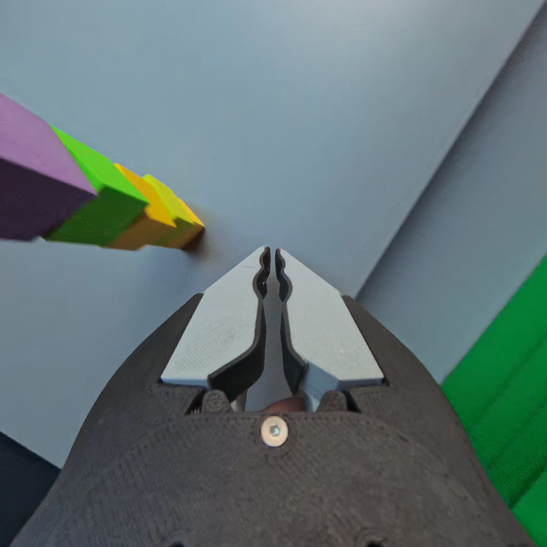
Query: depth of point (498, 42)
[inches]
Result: 6.1 inches
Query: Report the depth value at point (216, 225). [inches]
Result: 6.6 inches
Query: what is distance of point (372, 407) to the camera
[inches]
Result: 2.3 inches
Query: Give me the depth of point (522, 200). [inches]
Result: 8.5 inches
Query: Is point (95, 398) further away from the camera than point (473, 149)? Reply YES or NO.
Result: NO
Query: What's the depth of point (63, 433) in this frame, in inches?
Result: 7.0 inches
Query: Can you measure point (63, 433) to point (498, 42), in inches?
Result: 16.6 inches
